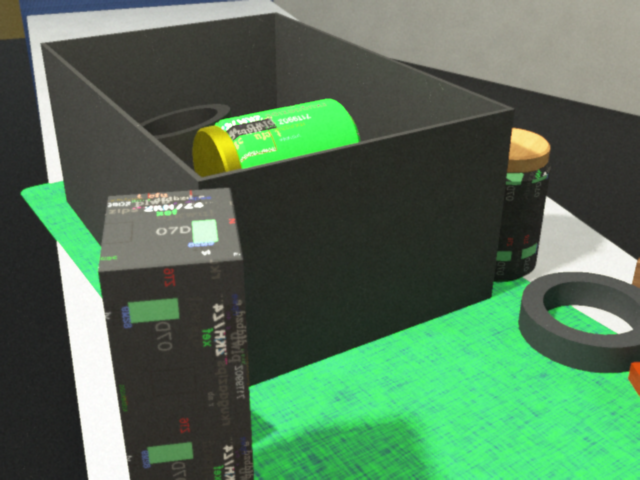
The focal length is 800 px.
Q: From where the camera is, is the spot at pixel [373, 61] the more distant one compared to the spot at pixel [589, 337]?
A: yes
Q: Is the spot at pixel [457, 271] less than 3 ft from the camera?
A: yes
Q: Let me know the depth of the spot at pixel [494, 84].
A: 12.9 ft
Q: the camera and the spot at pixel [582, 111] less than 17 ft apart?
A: yes
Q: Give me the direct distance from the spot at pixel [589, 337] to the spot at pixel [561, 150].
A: 9.0 ft
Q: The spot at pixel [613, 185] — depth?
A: 9.5 ft
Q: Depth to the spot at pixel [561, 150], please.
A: 10.4 ft
